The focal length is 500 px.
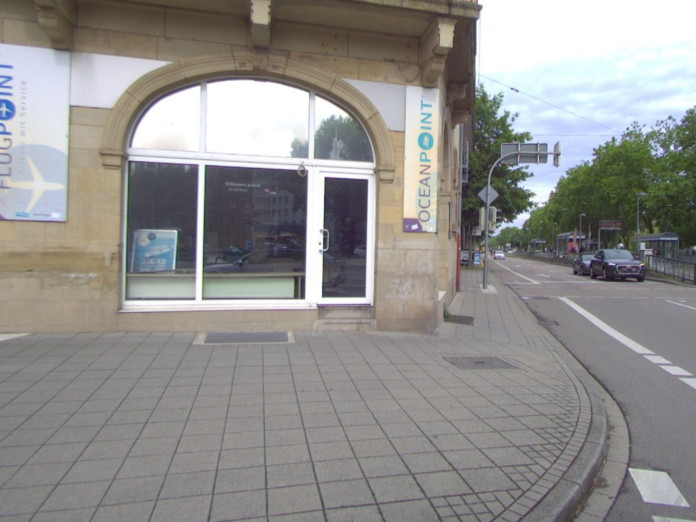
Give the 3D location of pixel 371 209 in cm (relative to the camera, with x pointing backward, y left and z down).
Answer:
(-793, -38, -80)

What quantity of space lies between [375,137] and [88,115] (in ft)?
13.2

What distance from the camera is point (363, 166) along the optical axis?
7861mm

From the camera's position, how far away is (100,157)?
7.00 metres

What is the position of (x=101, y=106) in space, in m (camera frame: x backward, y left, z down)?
(-6.93, 3.31, -2.02)

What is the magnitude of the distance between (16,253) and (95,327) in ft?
4.42

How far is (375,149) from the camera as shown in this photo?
7811 mm

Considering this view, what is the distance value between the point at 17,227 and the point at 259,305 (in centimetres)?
330

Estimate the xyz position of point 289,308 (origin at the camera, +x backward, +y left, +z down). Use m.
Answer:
(-7.50, 0.85, 0.68)

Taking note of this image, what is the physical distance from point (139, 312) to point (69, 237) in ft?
4.38

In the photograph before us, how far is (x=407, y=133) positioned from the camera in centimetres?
771

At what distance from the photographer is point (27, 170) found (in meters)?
6.85

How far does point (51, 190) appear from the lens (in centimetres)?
692

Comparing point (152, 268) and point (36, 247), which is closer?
point (36, 247)

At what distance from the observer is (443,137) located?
855 centimetres

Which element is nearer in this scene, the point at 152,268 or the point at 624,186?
the point at 152,268

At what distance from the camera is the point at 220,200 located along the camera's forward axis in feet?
41.7

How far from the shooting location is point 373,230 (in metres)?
7.95

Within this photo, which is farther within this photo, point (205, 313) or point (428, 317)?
point (428, 317)

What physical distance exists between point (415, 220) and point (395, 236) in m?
0.41

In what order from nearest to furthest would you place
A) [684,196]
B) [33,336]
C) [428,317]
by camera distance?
[33,336]
[428,317]
[684,196]

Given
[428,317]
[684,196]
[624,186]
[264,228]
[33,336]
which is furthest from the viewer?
[624,186]

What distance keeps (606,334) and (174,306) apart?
772 centimetres
